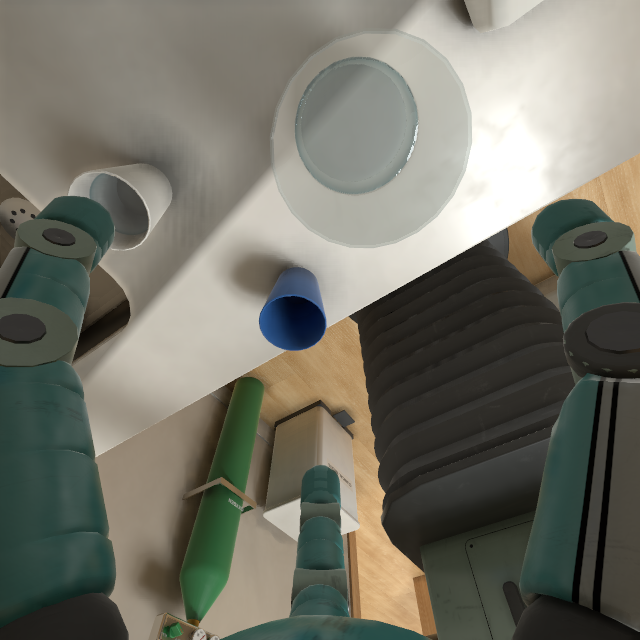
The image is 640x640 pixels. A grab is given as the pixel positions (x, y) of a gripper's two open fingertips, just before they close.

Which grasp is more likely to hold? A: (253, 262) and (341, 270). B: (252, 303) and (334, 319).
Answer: B

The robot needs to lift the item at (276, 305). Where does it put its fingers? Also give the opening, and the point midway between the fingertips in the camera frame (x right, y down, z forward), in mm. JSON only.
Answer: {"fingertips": [[252, 301], [336, 312]], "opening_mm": 87, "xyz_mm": [-26, -13, 386]}

